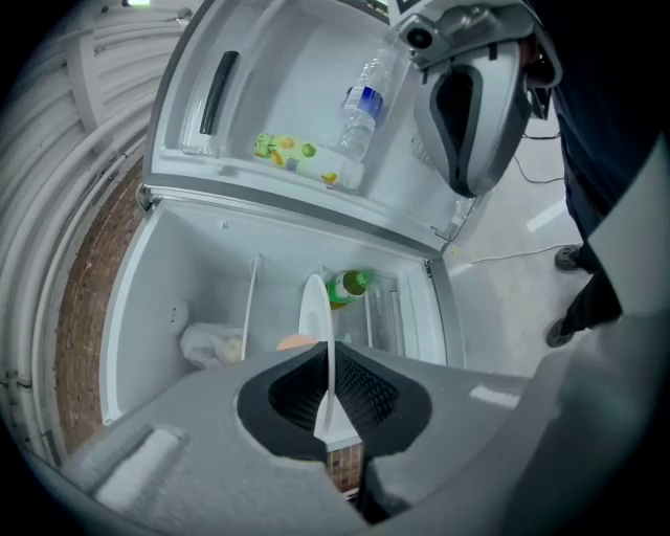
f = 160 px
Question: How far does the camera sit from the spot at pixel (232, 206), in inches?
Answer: It's roughly 11.2 in from the lens.

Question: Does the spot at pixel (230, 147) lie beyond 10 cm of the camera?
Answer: yep

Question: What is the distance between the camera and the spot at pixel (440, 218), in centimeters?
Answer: 35.0 cm.

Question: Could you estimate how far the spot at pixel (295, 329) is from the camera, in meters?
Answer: Maybe 0.676 m.

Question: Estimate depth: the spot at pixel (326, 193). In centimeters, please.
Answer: The spot at pixel (326, 193) sits about 27.5 cm away.

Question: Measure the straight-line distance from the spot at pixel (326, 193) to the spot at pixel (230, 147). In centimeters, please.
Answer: That's roughly 18.7 cm.

